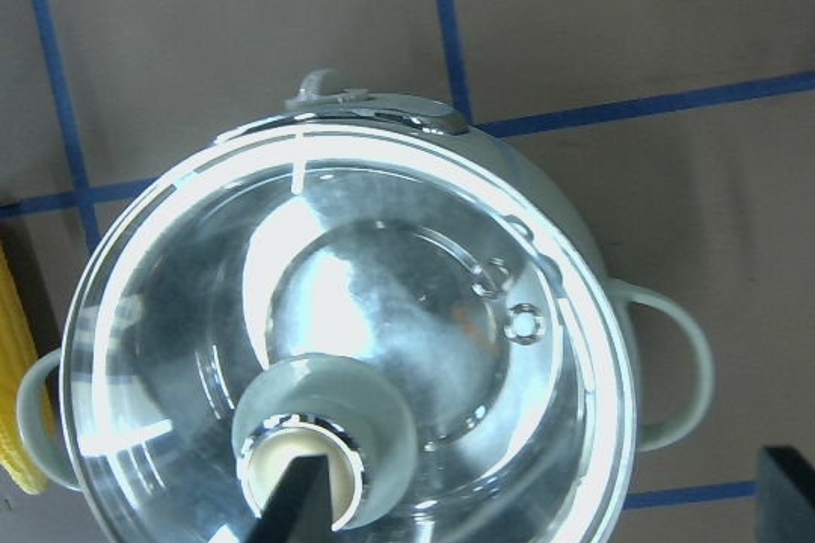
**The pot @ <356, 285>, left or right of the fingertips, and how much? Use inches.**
left 3.0

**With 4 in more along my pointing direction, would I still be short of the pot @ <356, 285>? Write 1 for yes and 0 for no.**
1

